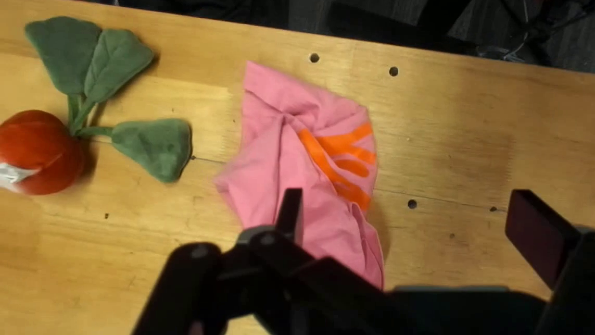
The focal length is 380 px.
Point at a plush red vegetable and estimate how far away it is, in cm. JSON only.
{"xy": [42, 158], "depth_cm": 33.9}
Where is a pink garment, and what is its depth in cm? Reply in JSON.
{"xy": [290, 107], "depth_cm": 36.5}
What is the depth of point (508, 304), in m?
0.091
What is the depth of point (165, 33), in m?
0.396
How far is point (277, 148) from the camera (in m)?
0.325
